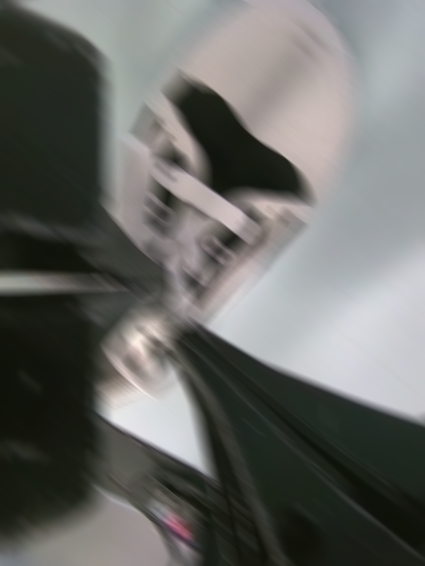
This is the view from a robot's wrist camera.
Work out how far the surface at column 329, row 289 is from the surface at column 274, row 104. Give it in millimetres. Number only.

131

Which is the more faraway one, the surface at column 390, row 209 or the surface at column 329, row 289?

surface at column 329, row 289

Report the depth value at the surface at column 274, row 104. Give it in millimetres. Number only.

142

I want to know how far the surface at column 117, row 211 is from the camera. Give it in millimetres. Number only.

139

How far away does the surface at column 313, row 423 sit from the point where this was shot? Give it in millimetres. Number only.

78

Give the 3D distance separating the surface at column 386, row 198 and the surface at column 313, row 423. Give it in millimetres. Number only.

162

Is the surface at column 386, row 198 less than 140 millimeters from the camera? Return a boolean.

False

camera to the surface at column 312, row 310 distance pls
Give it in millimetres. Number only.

244

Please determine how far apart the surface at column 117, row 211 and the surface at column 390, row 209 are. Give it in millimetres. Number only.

154

